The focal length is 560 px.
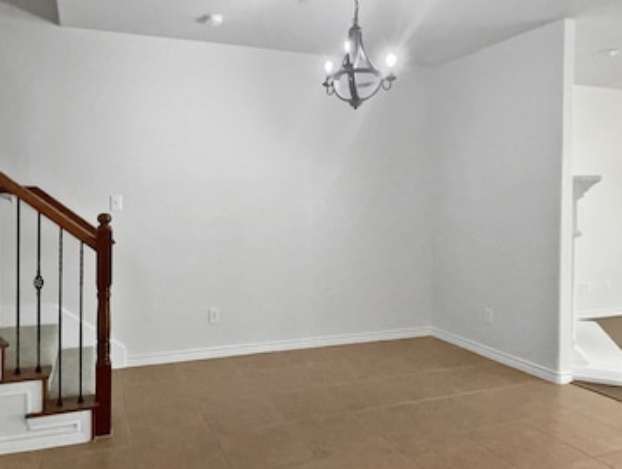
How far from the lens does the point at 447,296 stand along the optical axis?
543 cm

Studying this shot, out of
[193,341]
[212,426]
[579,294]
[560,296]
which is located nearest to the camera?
[212,426]

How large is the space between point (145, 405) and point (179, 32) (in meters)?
2.87

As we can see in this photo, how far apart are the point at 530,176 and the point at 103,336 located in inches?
129

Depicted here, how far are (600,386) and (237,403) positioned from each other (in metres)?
2.64

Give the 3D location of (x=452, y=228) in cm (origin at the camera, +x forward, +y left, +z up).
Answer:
(534, -138, 5)

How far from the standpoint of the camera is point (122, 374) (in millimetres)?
4428

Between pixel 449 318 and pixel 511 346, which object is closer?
pixel 511 346

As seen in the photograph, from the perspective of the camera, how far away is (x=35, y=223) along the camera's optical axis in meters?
4.38

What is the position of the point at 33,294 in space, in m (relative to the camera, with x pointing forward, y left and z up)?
(4.32, 2.08, -0.46)

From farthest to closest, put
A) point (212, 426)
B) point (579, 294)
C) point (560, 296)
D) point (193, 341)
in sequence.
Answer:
1. point (579, 294)
2. point (193, 341)
3. point (560, 296)
4. point (212, 426)

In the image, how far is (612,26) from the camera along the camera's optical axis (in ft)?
14.1

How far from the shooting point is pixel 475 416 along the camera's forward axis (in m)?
3.44

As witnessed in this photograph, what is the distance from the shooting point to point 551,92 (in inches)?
162

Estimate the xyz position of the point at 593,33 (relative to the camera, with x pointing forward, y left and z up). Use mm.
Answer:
(4477, -2281, 1608)

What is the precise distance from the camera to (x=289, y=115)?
513cm

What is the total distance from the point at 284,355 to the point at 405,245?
1.65 m

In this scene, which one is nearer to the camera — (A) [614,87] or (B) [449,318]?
(B) [449,318]

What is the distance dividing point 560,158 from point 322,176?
6.91 feet

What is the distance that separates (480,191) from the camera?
4.93 meters

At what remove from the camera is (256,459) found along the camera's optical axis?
9.54 ft

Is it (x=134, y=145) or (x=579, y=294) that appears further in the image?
(x=579, y=294)

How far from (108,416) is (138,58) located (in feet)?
9.41
